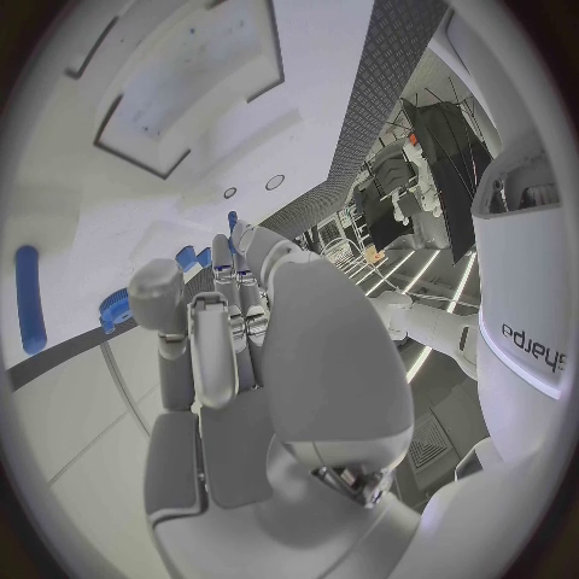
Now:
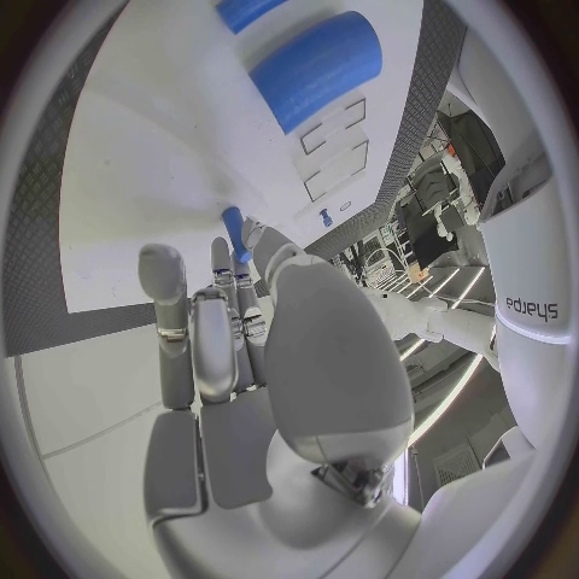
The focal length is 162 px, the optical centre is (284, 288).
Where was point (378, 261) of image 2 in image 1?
[335, 244]
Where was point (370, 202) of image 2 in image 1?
[321, 178]
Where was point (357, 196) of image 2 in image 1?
[297, 166]
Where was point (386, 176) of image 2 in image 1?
[345, 141]
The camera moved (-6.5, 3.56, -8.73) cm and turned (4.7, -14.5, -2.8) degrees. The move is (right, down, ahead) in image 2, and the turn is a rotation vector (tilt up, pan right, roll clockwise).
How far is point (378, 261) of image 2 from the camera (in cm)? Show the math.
In image 1: (335, 244)
Lens distortion: too large to triangulate
Depth by eye: about 240.4 cm
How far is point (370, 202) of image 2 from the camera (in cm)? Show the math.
In image 1: (321, 178)
Lens distortion: too large to triangulate
Depth by eye: about 29.4 cm
